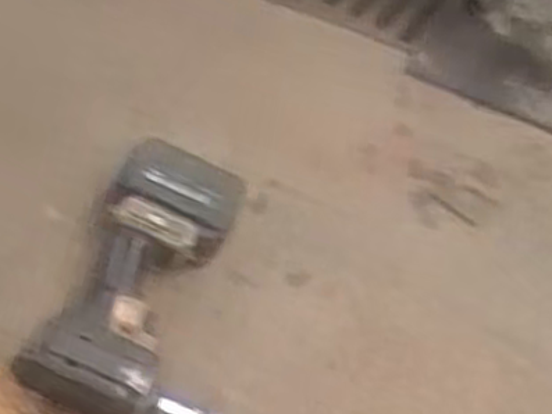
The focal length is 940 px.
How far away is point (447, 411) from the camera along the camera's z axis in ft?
2.906

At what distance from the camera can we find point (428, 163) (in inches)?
44.04

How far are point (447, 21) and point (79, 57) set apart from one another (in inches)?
21.64

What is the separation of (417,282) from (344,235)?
0.304 ft

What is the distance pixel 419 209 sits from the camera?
3.486ft

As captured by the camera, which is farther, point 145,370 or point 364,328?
point 364,328

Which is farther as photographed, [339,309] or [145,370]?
[339,309]

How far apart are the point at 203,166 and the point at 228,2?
439 millimetres

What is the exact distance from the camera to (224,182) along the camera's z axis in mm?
965

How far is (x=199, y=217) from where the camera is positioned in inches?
36.51

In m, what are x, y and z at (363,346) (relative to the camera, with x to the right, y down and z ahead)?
(0.085, 0.135, 0.927)

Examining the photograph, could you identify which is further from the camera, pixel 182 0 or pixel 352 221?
pixel 182 0

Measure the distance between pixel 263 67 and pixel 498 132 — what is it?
12.95 inches

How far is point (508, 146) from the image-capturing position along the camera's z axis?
3.717ft

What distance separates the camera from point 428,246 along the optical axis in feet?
3.339

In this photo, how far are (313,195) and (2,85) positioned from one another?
0.437 m

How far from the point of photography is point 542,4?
1311 millimetres

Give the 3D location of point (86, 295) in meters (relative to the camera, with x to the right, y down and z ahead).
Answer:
(-0.175, 0.081, 0.871)

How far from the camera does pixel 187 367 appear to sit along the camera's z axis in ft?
2.914

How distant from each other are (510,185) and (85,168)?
480 millimetres

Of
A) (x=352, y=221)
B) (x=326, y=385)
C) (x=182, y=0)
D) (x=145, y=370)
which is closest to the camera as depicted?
(x=145, y=370)

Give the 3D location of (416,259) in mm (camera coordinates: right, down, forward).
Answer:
(147, 55, 999)

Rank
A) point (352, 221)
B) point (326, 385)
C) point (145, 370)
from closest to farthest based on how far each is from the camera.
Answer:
point (145, 370) < point (326, 385) < point (352, 221)
